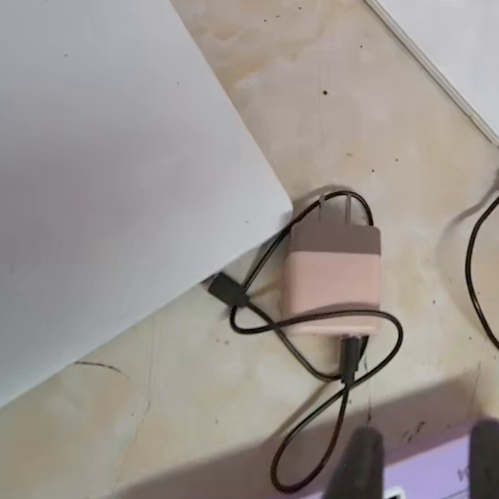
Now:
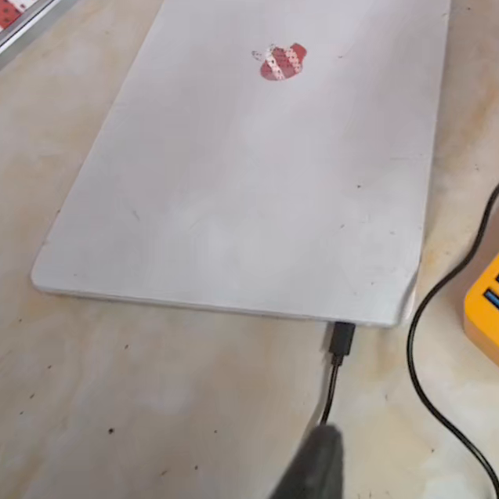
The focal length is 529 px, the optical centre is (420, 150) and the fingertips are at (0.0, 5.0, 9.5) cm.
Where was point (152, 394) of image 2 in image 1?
[364, 95]
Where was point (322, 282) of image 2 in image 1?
out of view
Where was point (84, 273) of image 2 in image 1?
out of view
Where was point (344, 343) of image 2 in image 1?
out of view
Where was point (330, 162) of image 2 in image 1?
out of view
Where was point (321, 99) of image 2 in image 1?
out of view
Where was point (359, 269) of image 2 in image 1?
out of view
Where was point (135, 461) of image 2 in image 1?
[333, 128]
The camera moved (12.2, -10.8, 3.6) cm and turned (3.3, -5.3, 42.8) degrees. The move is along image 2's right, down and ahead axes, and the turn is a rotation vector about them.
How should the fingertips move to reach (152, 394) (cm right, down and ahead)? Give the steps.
Same point in image 1: (364, 95)
Lens distortion: small
With the camera's turn undone = (364, 95) rotated by (-3.3, 5.3, -42.8) degrees = (397, 158)
Shift in x = 397 - 152 = 245 px
Pixels from centre = 397 - 420 = -23 px
Depth = (focal length * move right - pixels from centre * move ahead) / shift = (529 * 12.2 - (-23) * 3.6) / 245 = (6453.8 - (-82.8)) / 245 = 6536.6 / 245 = 26.7 cm
Right of the camera: about -13.6 cm
Down from the camera: about 11.5 cm
Offset = (right, down, depth) - fingertips = (-13.6, 11.5, 26.7) - (0.0, 5.0, 9.5) = (-13.6, 6.5, 17.2) cm
Would closing now pinch that exact spot? no
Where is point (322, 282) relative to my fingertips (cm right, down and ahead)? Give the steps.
Same point in image 1: out of view, so can't triangulate
Depth: about 27.3 cm
Right of the camera: about -5.1 cm
Down from the camera: about 6.4 cm
Offset = (right, down, depth) - fingertips = (-5.1, 6.4, 27.3) - (0.0, 5.0, 9.5) = (-5.1, 1.4, 17.8) cm
Would closing now pinch that exact spot? no
